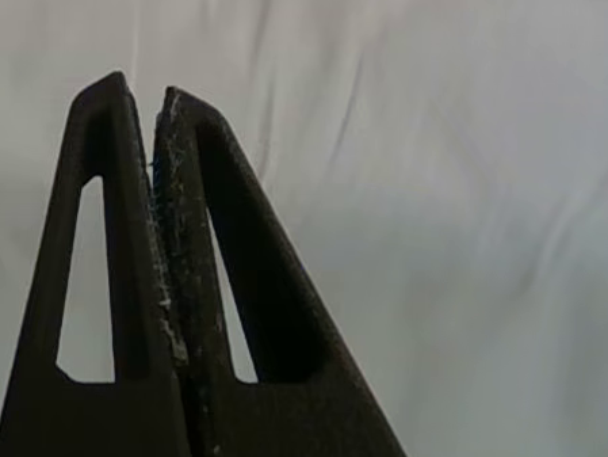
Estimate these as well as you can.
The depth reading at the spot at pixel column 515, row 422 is 40.7 cm.
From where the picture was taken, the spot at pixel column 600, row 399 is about 39.8 cm away.
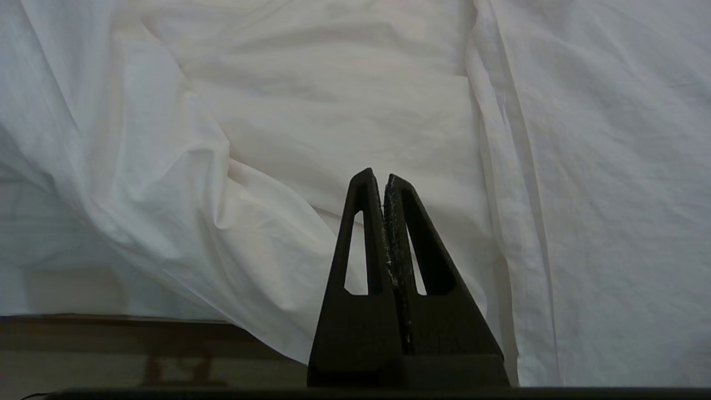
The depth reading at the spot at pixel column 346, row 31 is 35.6 cm.
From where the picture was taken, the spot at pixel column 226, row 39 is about 35.0 cm away.
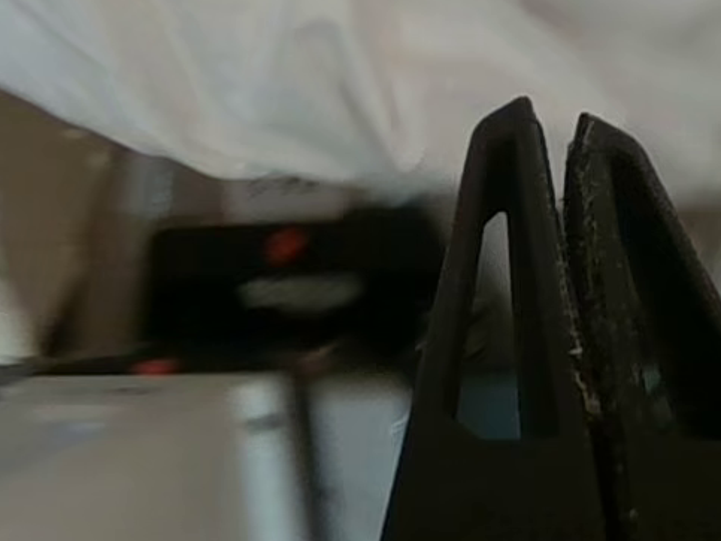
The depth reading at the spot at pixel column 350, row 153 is 38.7 cm.
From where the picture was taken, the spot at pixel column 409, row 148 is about 36.6 cm away.
